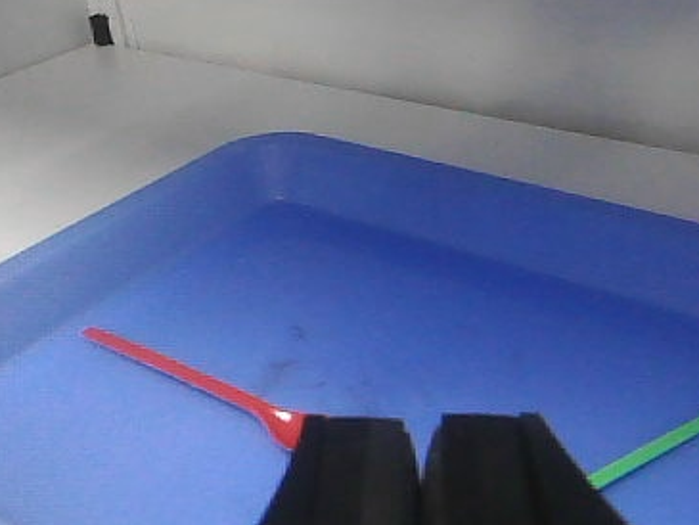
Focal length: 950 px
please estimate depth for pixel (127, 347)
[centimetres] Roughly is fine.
38

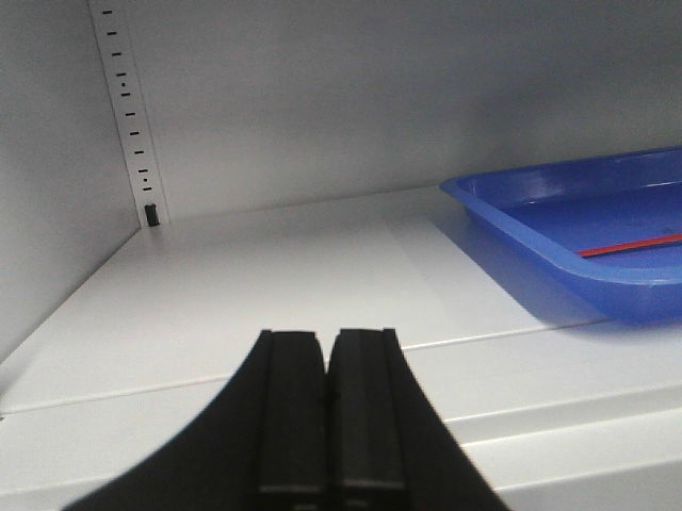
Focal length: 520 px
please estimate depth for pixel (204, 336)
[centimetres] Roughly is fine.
29

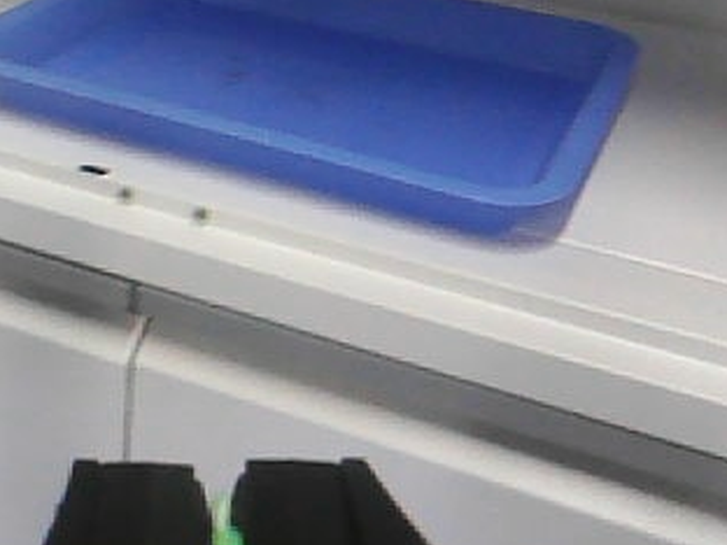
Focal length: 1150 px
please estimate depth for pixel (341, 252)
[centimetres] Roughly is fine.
50

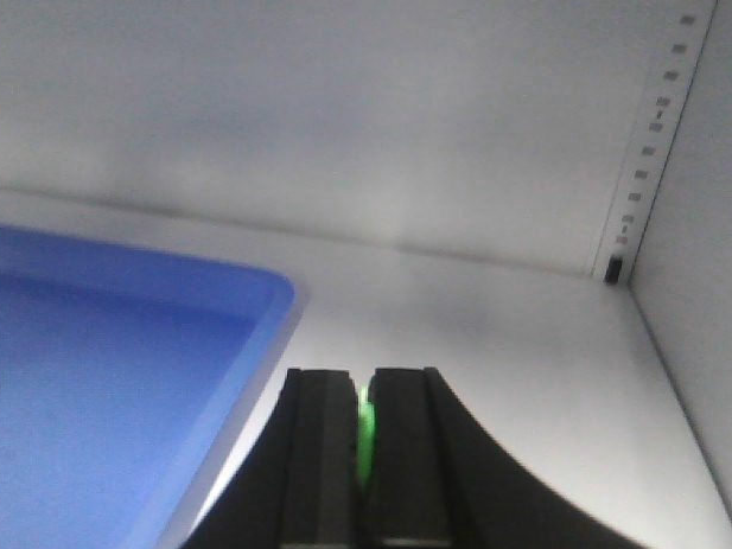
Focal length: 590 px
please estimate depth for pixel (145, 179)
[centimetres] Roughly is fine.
58

